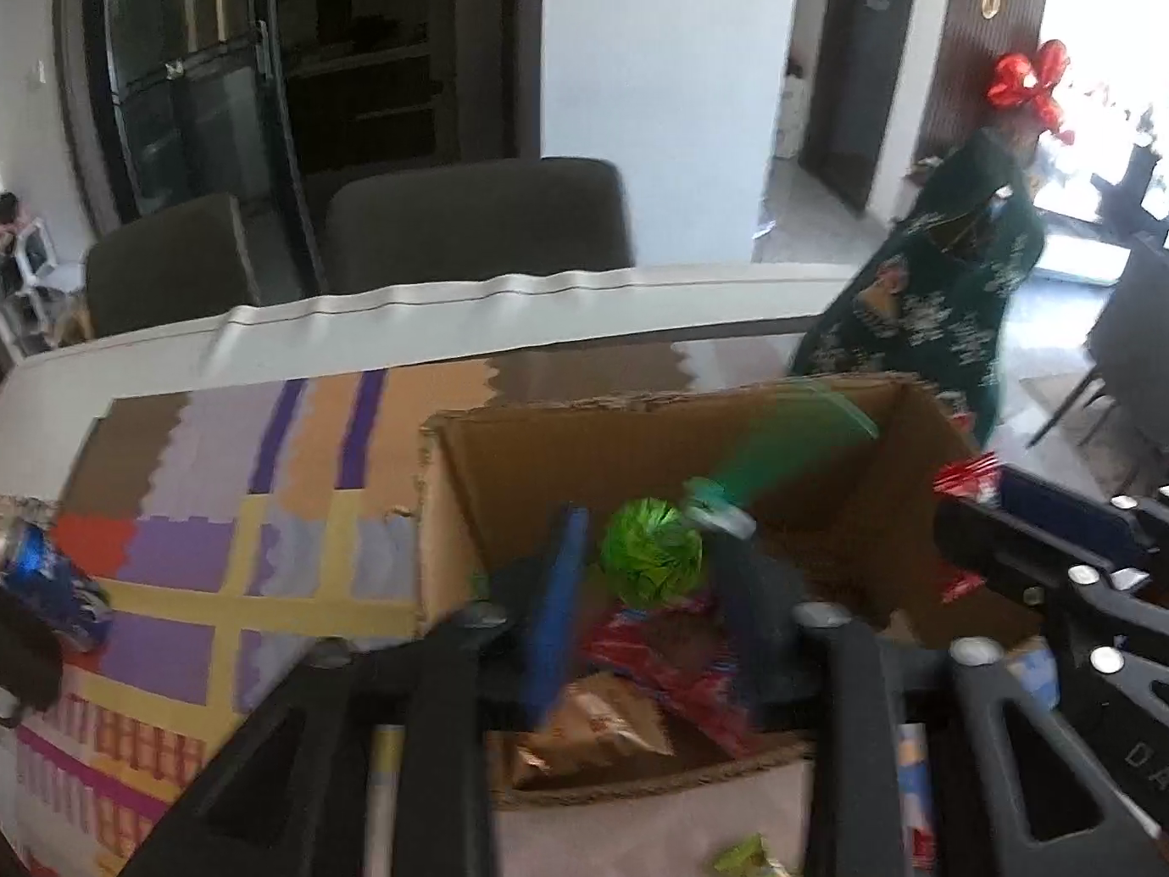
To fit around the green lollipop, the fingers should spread 2.2 cm.
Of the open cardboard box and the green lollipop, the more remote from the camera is the open cardboard box.
